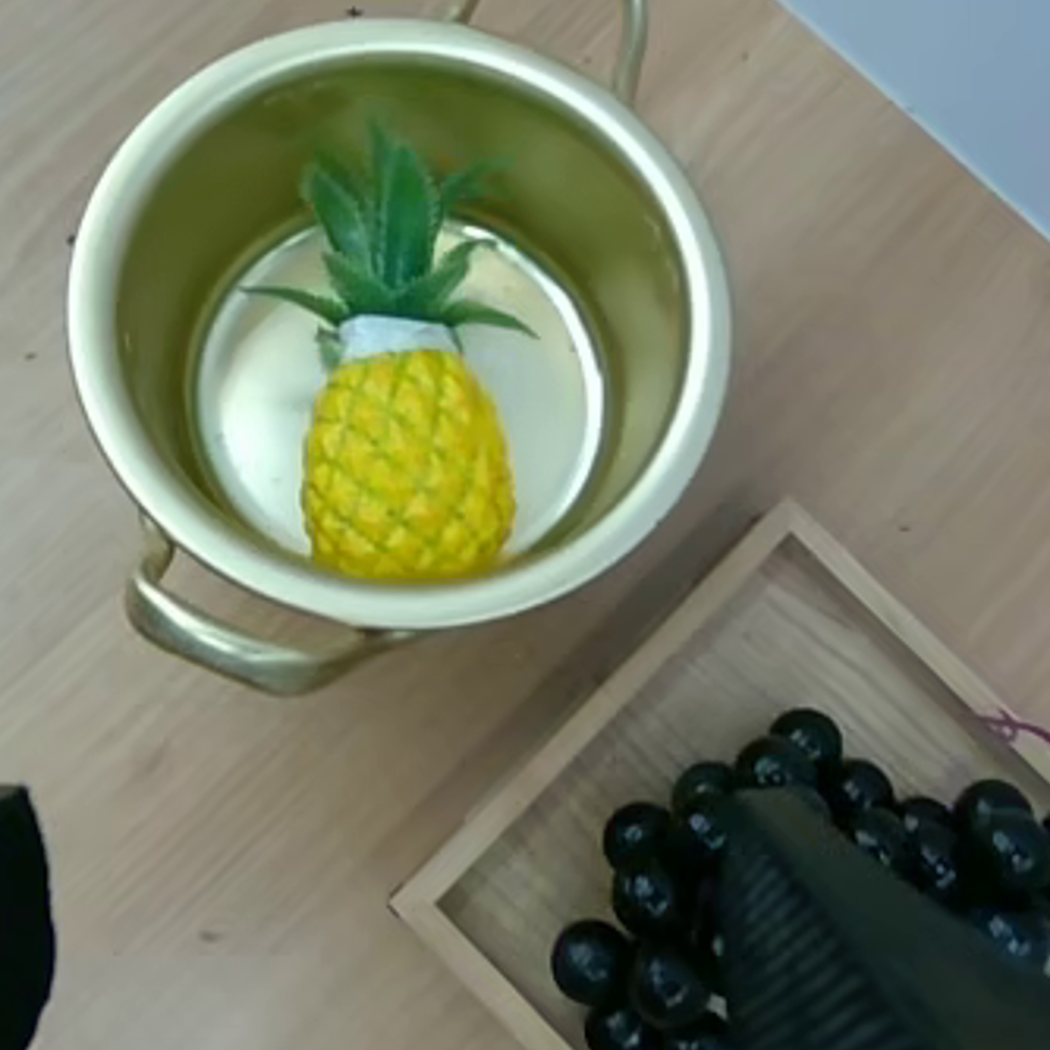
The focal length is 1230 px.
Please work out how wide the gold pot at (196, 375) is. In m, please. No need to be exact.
roughly 0.16m
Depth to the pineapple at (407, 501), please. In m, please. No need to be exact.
roughly 0.31m
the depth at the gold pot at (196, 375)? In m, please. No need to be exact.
roughly 0.36m
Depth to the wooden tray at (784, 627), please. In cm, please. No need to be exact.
roughly 36cm
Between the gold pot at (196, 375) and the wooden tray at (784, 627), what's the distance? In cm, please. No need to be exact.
roughly 19cm
